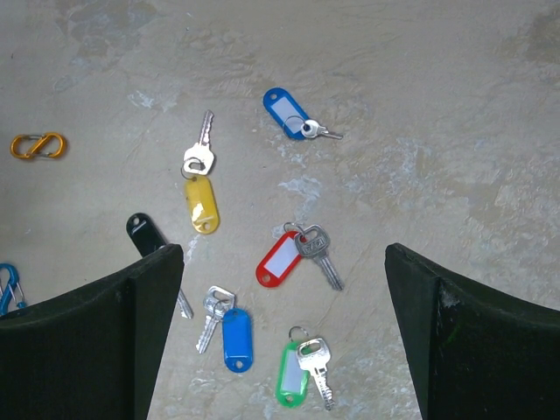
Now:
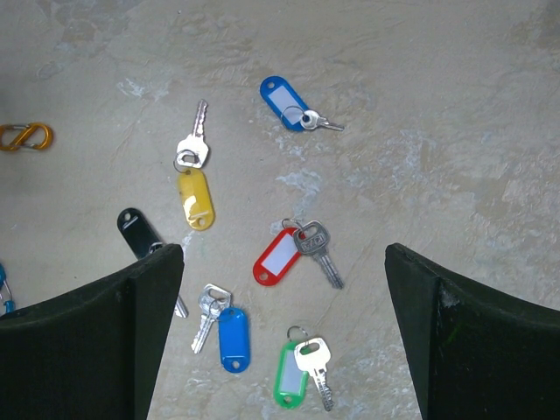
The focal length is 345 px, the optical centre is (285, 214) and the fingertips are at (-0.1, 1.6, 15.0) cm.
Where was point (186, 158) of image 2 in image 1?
[193, 165]
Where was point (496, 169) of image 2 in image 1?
[489, 175]
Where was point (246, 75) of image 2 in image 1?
[250, 87]
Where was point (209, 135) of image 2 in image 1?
[215, 143]
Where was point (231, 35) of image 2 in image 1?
[236, 50]
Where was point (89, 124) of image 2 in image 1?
[101, 134]
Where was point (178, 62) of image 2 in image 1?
[186, 75]
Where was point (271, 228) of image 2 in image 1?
[273, 232]
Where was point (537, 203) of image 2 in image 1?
[529, 207]
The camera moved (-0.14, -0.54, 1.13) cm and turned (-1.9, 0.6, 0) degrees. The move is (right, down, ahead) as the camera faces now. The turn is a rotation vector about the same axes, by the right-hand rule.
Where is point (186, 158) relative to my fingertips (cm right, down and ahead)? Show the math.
Match in image 1: (193, 165)
Lens distortion: small
Corrected for the turn = (193, 165) rotated by (1.9, -0.6, 0) degrees = (189, 153)
Shift in y = 153 - 158 = -5 px, too small to triangulate
Estimated depth ≈ 26.8 cm
Right of the camera = (x - centre x) · depth / focal length = (186 - 285) · 26.8 / 345 = -7.7 cm
Down from the camera = (y - centre y) · depth / focal length = (158 - 214) · 26.8 / 345 = -4.4 cm
From the fingertips = (right, down, depth) - fingertips = (-7.7, -4.4, 26.8) - (-0.1, 1.6, 15.0) = (-7.6, -6.0, 11.8) cm
Between the fingers? no
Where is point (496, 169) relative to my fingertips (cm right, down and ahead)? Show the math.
Match in image 1: (489, 175)
Lens distortion: small
Corrected for the turn = (489, 175) rotated by (1.9, -0.6, 0) degrees = (485, 164)
Shift in x = 485 - 496 = -11 px
Pixels from centre = 485 - 285 = 200 px
Depth = (focal length · move right - pixels from centre · move ahead) / shift = (345 · (-0.14) - 200 · 1.13) / (-11) = (-48.3 - 226) / (-11) = -274.3 / (-11) = 24.9 cm
Right of the camera ≈ 15.4 cm
Down from the camera ≈ -3.3 cm
From the fingertips = (right, down, depth) - fingertips = (15.4, -3.3, 24.9) - (-0.1, 1.6, 15.0) = (15.5, -4.9, 9.9) cm
Between the fingers? no
